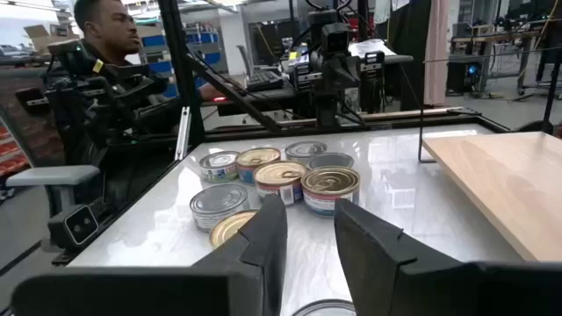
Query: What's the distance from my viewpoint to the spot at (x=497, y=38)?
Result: Around 346.5 cm.
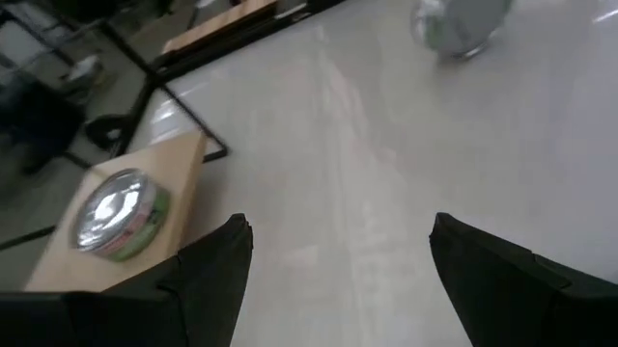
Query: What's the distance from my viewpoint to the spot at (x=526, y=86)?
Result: Around 26.4 cm.
